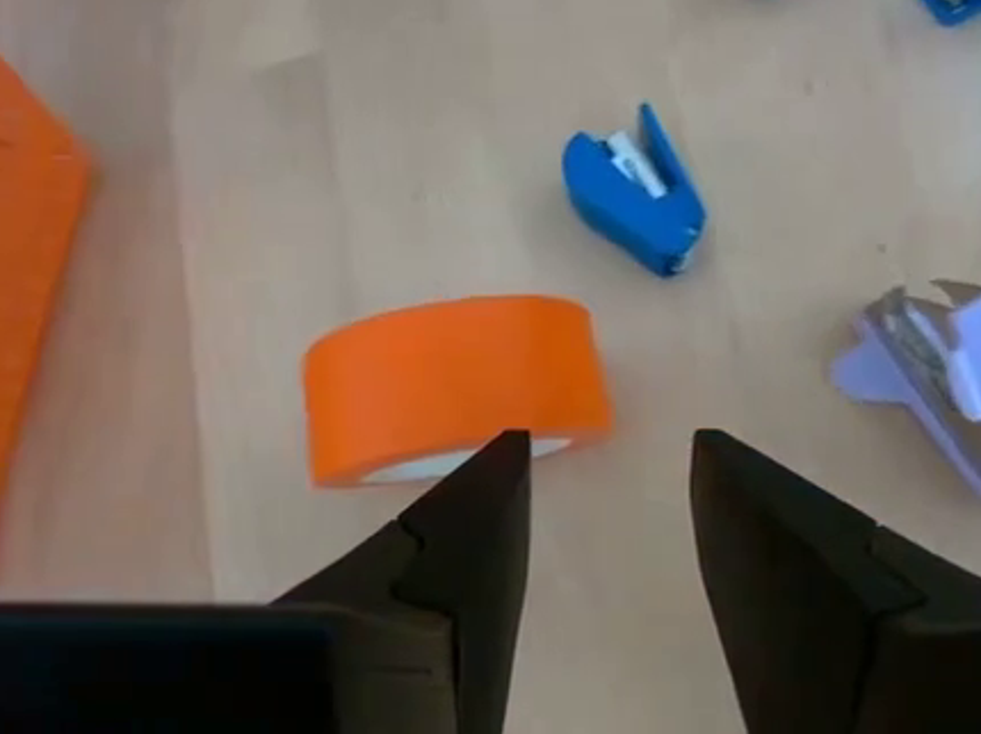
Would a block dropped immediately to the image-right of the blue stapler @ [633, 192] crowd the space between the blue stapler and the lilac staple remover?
yes
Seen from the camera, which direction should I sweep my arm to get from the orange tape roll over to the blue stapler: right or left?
right
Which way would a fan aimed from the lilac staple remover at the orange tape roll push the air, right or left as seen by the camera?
left
